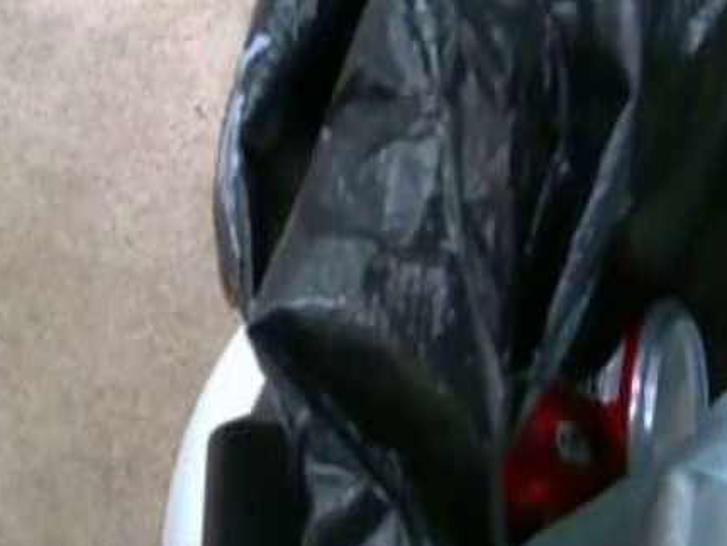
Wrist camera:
1. Work out whether pixel (94,397) or pixel (124,216) is the more distant one.
Pixel (124,216).
2. I'd like the distance from the camera to pixel (177,195). (Unit: inches)
25.8 inches.
3. Kindly provide the distance between pixel (177,195) and pixel (124,216). (Unit: inches)
1.8 inches.
4. between pixel (151,280) and pixel (160,102) which is further from camera
Pixel (160,102).
5. Compute the depth of pixel (16,97) in camera coordinates. (Unit: inches)
26.8 inches.
